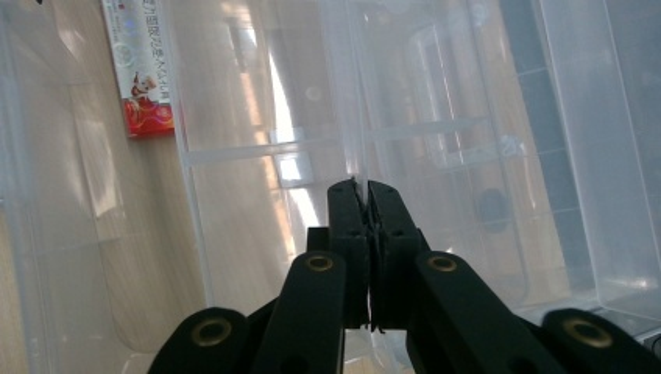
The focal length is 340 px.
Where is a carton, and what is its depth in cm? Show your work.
Pixel: (145, 70)
Edge pixels: (116, 70), (165, 61)
Span in the image = sqrt((165 - 116)**2 + (70 - 61)**2) = 50 px
True span ~ 3.4 cm
Depth = focal length * true span / span in the image = 340 * 3.4 / 50 = 23.1 cm
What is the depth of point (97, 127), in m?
0.257
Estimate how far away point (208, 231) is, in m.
0.282
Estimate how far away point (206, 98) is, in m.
0.288
